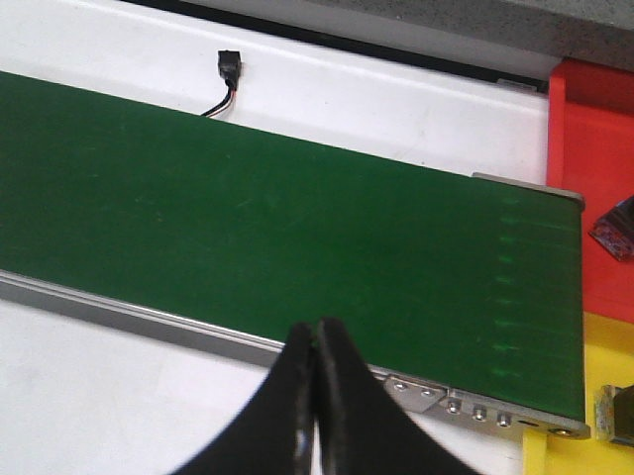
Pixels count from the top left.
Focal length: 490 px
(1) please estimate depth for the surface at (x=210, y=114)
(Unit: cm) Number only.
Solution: 44.2
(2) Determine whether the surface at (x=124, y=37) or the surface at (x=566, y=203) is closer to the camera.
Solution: surface at (x=566, y=203)
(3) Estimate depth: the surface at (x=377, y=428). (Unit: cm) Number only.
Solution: 7.1
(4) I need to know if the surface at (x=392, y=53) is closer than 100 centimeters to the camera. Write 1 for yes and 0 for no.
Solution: 1
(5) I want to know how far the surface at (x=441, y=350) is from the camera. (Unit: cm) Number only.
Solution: 28.6
